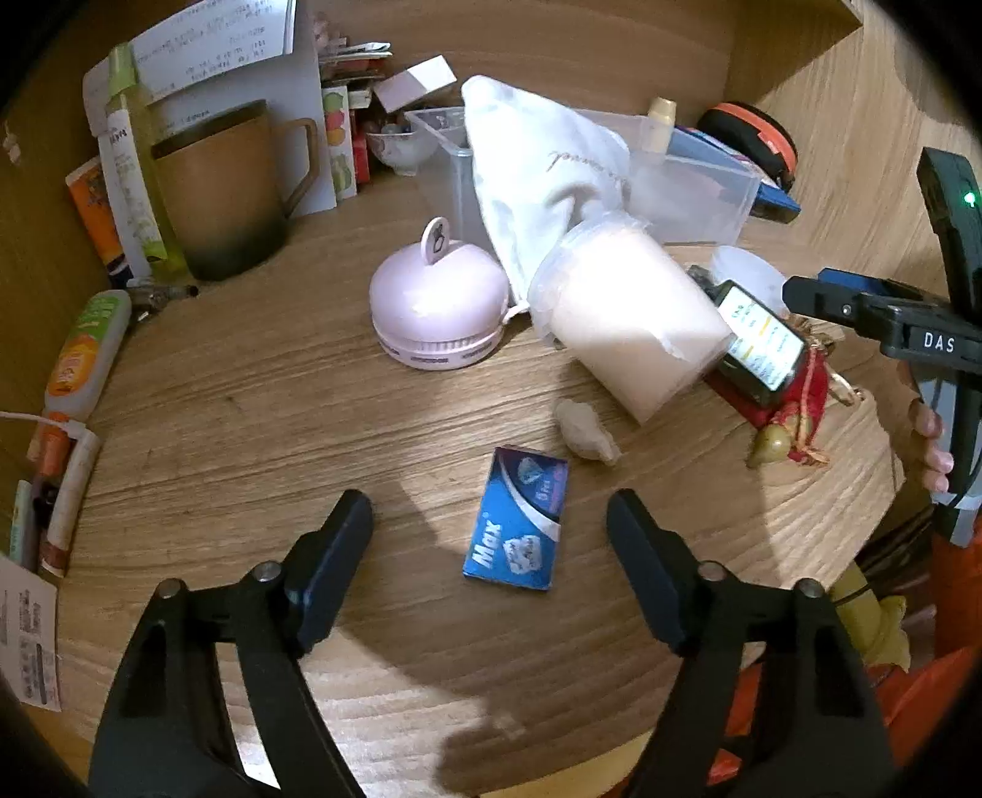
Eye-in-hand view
What's the small blue box @ (516,533)'s width, in mm? Leave out the unit.
30

How far is the small blue box @ (516,533) from me, looking through this camera, in mm? Leave out the unit.
129

